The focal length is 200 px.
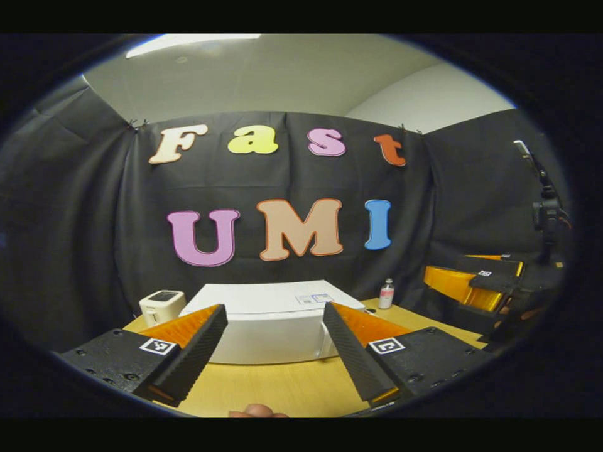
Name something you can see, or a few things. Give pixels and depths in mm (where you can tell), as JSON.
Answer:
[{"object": "bench", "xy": [281, 389]}, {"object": "white microwave oven", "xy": [274, 324], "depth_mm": 367}, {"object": "small bottle", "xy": [386, 293], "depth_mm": 718}, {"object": "small white toaster", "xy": [162, 306]}]

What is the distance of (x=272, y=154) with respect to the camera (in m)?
0.792

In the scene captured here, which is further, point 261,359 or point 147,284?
point 147,284

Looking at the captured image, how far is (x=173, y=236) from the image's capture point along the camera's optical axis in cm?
69.7

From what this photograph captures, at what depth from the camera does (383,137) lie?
904 mm

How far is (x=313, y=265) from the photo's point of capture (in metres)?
0.798

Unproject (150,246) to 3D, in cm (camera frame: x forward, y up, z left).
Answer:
(66.3, -9.7, 63.1)

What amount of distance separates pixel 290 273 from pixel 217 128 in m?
0.800

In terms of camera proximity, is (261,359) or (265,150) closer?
(261,359)

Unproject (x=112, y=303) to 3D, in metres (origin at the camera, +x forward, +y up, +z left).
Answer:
(0.510, -0.392, 0.813)

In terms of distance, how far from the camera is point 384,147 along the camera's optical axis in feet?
2.943

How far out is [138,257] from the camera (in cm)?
64.0

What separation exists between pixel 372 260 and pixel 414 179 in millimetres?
513

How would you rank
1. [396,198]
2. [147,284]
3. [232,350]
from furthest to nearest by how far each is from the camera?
[396,198] → [147,284] → [232,350]

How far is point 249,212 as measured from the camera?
2.487 ft

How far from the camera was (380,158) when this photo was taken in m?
0.888

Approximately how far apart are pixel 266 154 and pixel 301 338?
2.510 ft

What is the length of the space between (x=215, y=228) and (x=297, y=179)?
0.399 metres
